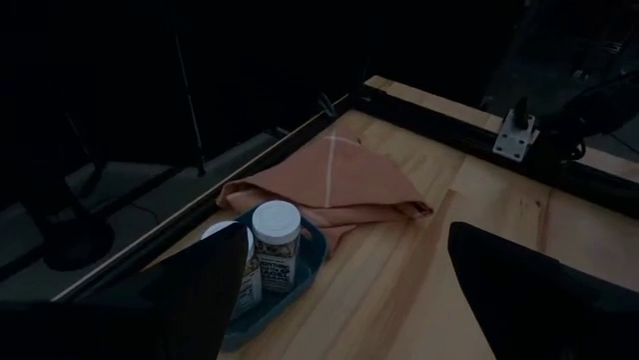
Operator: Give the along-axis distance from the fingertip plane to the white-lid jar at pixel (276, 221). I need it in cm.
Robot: 17.3 centimeters
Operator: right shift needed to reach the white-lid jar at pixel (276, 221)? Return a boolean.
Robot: false
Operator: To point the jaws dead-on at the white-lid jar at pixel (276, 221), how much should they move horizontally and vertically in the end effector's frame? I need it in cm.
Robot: 5.3 centimeters to the left and 8.1 centimeters down
